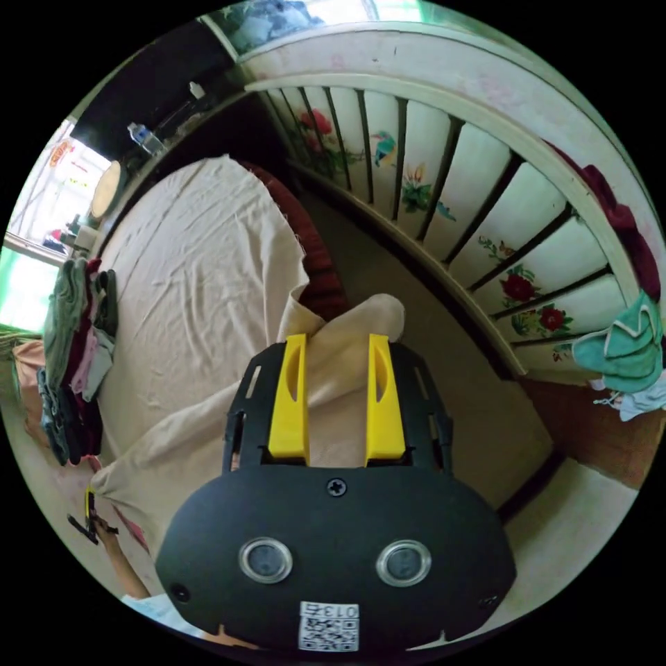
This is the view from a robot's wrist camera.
Which is further into the scene, the surface at [327, 478] or the surface at [234, 220]?
The surface at [234, 220].
I'd like to know the distance between the surface at [421, 336] and the surface at [234, 220]. Give it in cm.
92.6 centimetres.
The surface at [224, 232] — depth in cm?
23.3 centimetres.
The surface at [421, 336] and the surface at [282, 229]: which is further from the camera?
The surface at [421, 336].
